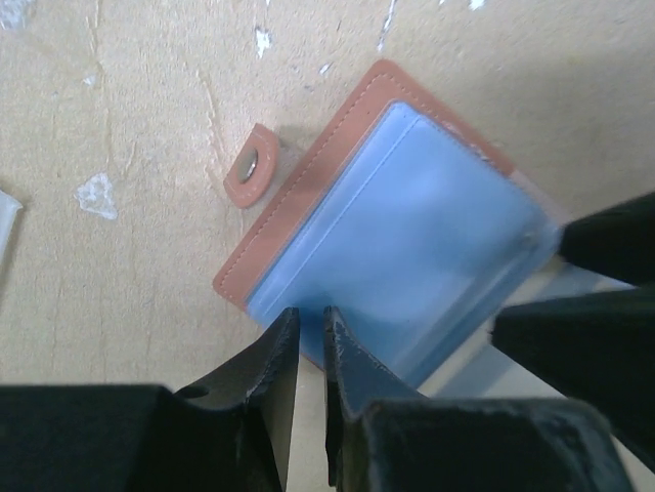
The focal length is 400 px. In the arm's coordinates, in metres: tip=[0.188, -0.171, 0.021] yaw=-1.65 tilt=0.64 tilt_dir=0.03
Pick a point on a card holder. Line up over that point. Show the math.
Card holder: pixel (307, 185)
Where the gripper would land: (310, 315)
Gap right in the image ≈ -0.001 m
Gap up in the image ≈ 0.048 m
Image right, in the arm's axes = (cos(yaw), sin(yaw)) = (cos(-1.65), sin(-1.65)) = (-0.079, -0.997)
Image up, in the arm's axes = (-sin(yaw), cos(yaw)) = (0.997, -0.079)
Move = gap right · image right + gap up · image up = -0.001 · (-0.079, -0.997) + 0.048 · (0.997, -0.079) = (0.048, -0.003) m
Goal = tip + move = (0.188, -0.171) + (0.048, -0.003) = (0.236, -0.174) m
Length of the move = √(0.048² + (-0.003)²) = 0.048 m
Lined up before the move (within 0.02 m)? 0.048 ≥ 0.02, so no
